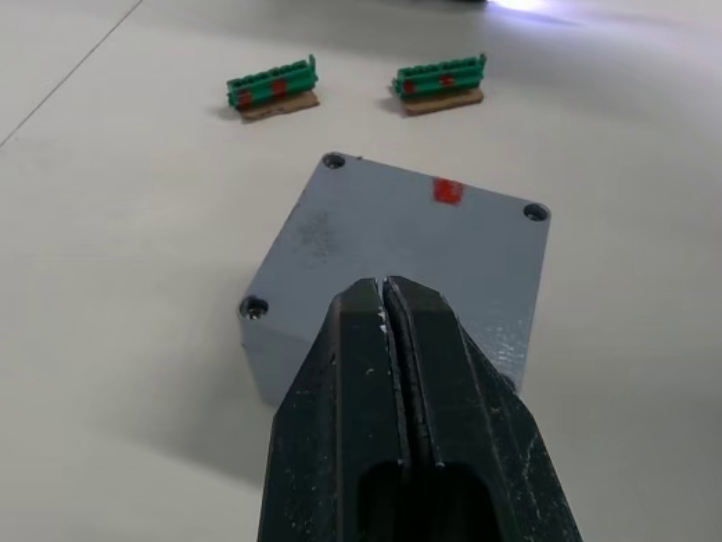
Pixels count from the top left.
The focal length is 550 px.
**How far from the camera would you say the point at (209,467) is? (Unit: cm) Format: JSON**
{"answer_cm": 15.6}

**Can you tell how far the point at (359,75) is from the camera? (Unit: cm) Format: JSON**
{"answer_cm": 27.7}

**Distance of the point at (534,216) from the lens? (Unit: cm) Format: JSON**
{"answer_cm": 15.8}

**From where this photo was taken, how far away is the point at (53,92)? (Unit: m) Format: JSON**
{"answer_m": 0.261}

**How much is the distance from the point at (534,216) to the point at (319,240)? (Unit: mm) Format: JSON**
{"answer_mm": 62}

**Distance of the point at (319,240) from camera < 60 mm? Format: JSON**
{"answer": false}

